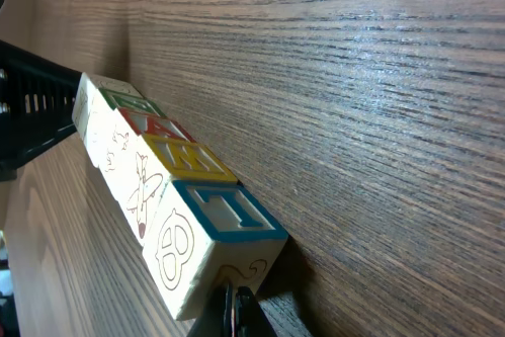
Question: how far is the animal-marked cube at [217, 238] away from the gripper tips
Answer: Looks like 24 mm.

